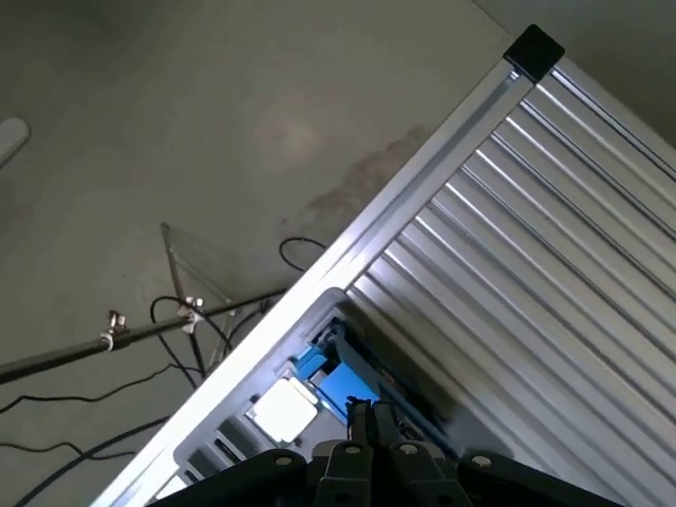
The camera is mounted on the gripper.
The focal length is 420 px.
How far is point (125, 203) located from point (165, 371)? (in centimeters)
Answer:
51.6cm.
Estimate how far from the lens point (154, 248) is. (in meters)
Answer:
1.228m.
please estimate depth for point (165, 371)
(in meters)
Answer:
1.221m.
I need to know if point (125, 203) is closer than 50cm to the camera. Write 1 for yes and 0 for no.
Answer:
0
